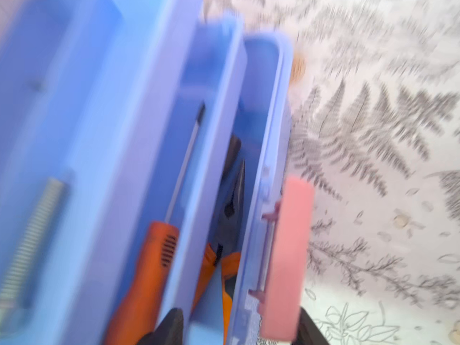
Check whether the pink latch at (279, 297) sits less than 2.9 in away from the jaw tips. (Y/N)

Y

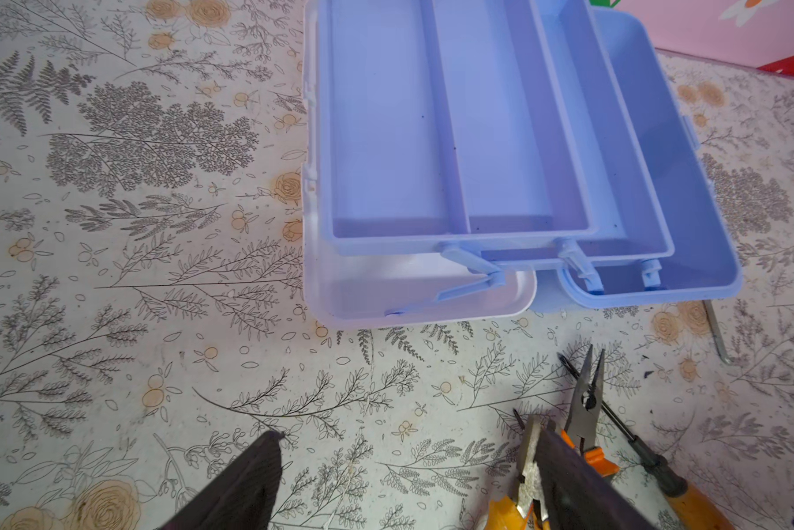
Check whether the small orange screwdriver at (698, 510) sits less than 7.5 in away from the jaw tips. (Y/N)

N

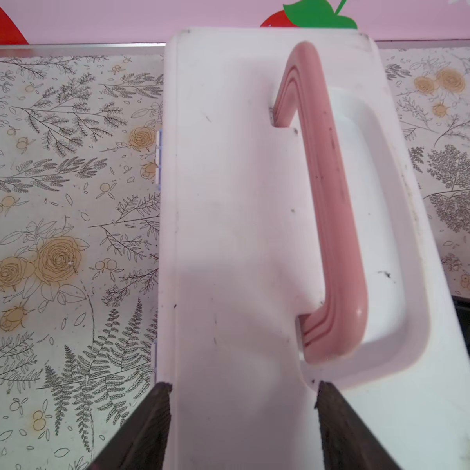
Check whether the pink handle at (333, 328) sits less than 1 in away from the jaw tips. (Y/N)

N

